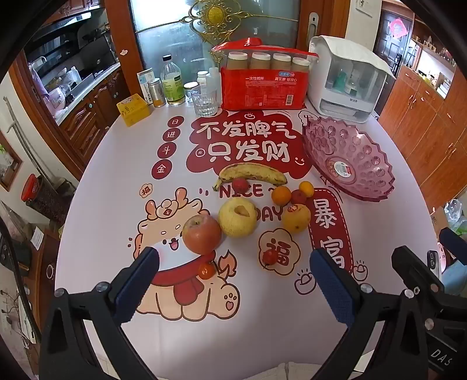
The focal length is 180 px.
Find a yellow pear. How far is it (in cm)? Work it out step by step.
Pixel: (237, 216)
Edge pixels: (237, 197), (237, 237)
Span in pixels = 237 - 197 = 40 px
Actual span ≈ 6.9 cm
Distance = focal length · actual span / span in pixels = 180 · 6.9 / 40 = 31.1 cm
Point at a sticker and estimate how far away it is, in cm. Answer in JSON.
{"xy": [342, 169], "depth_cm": 40.8}
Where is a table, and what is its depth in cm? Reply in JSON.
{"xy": [96, 186], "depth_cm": 40.5}
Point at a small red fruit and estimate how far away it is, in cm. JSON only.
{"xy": [239, 184], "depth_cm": 36.1}
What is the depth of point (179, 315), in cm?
25.7
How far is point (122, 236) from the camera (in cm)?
33.3
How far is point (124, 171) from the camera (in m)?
0.426
